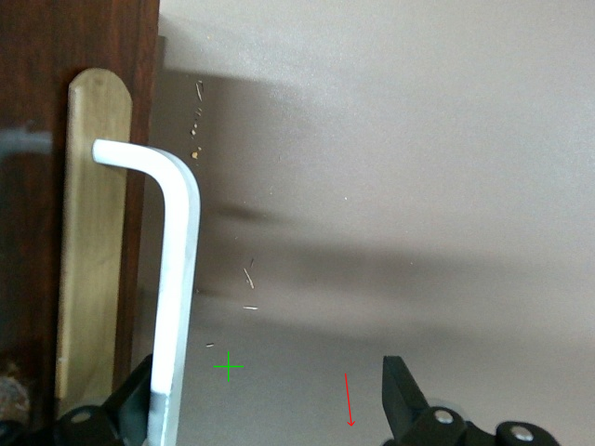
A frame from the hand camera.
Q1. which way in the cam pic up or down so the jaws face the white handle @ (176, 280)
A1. up

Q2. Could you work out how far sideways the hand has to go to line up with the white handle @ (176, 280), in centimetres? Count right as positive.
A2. -3.0

